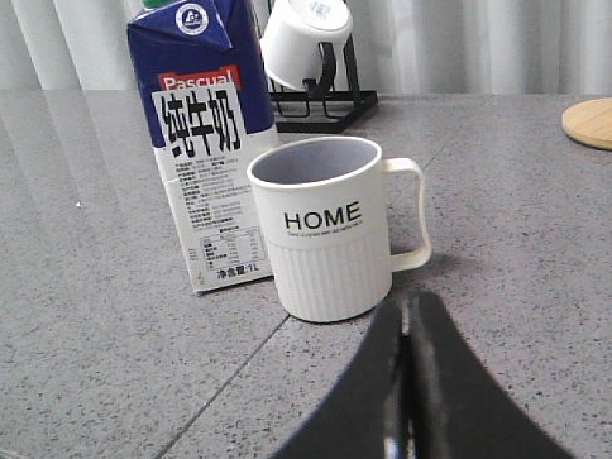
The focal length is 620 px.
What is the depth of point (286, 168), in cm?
40.8
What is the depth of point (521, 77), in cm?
82.5
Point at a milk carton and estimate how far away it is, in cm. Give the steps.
Location: (192, 38)
Opposite edges: (152, 140), (273, 115)
Size in the image = sqrt((273 - 152)^2 + (140 - 115)^2) = 124 px
Real size: about 7.6 cm
Distance = focal length * real size / size in the image = 620 * 7.6 / 124 = 38.0 cm
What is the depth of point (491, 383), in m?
0.083
